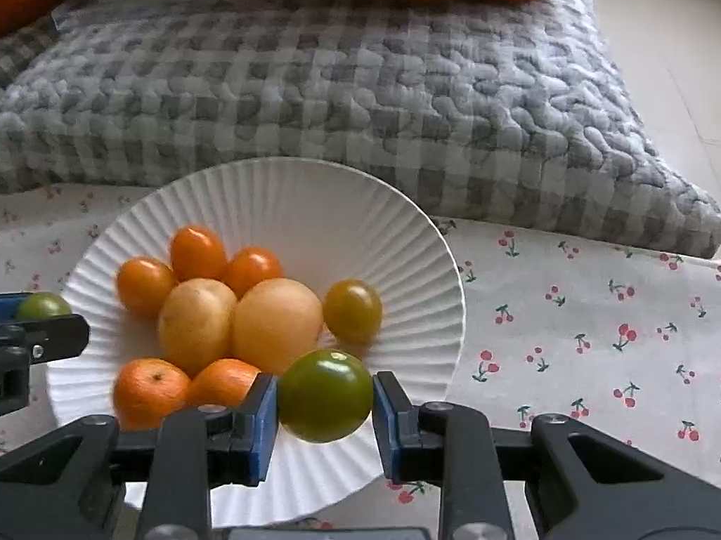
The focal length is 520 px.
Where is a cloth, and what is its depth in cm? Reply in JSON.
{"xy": [645, 350], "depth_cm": 25.7}
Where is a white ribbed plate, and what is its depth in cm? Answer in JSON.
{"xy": [329, 209], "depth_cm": 29.7}
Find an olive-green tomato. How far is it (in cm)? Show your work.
Pixel: (353, 311)
Opposite edges: (321, 308), (382, 320)
Size in the image = √((382 - 321)² + (320 - 308)²) = 62 px
Physical size ≈ 2.9 cm
Depth = focal length · physical size / size in the image = 520 · 2.9 / 62 = 24.3 cm
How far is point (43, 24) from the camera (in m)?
0.51
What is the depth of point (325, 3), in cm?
39.2
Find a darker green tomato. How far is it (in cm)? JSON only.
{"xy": [325, 395], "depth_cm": 13.7}
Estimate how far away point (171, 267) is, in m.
0.27
